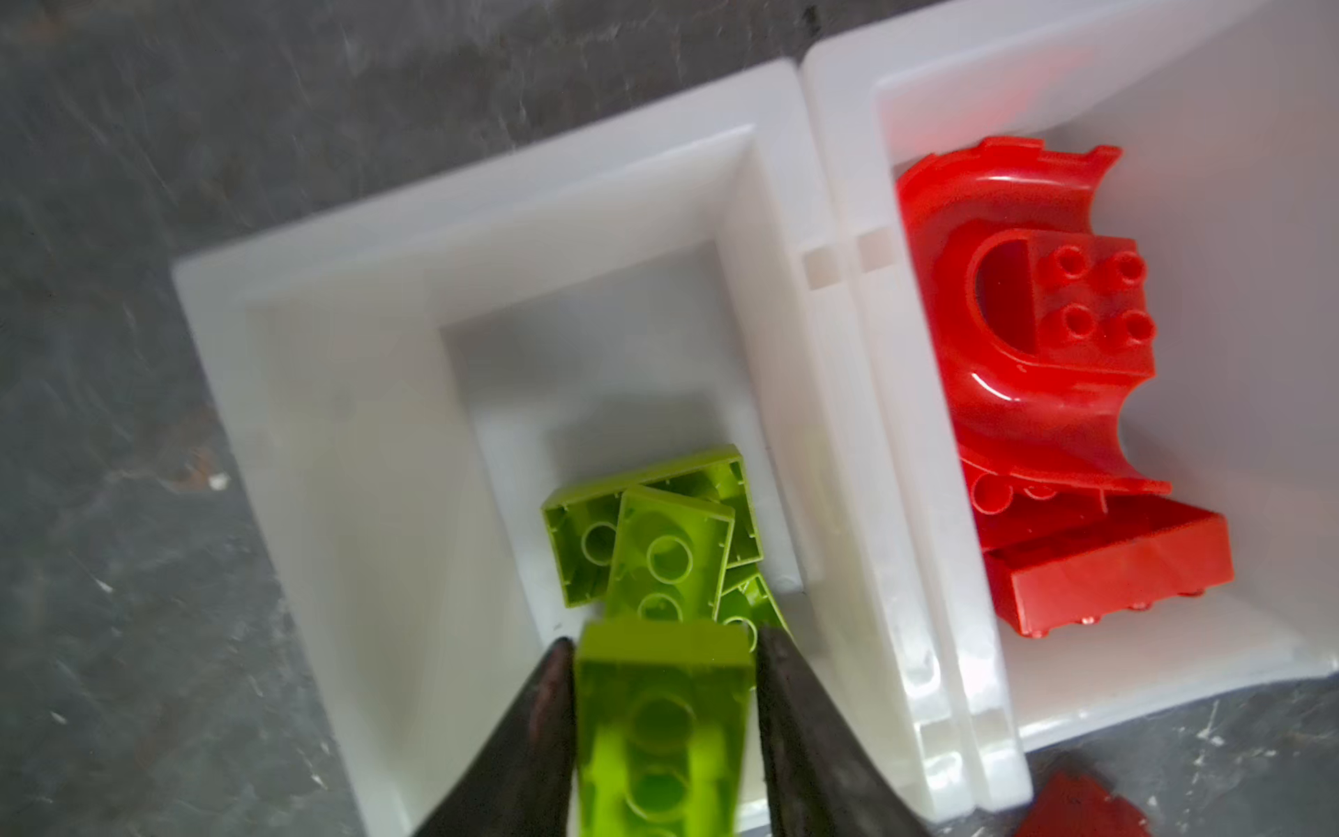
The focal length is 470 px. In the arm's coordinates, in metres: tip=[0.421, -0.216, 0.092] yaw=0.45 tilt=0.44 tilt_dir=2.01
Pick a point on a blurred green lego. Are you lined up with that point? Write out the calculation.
Blurred green lego: at (663, 725)
Where the gripper would land: (668, 667)
Error right in the picture ~ -0.001 m
Error up in the picture ~ -0.002 m
Picture right, in the arm's axes = (cos(yaw), sin(yaw)) = (cos(0.45), sin(0.45)) = (0.900, 0.435)
Picture up, in the arm's axes = (-sin(yaw), cos(yaw)) = (-0.435, 0.900)
Move = error right * picture right + error up * picture up = -0.001 * (0.900, 0.435) + (-0.002) * (-0.435, 0.900) = (0.000, -0.002) m
New position = tip + move = (0.421, -0.216) + (0.000, -0.002) = (0.421, -0.218) m
Length of the move = sqrt(0.000**2 + (-0.002)**2) = 0.002 m
Lined up (within 0.02 m)? 0.002 < 0.02, so yes
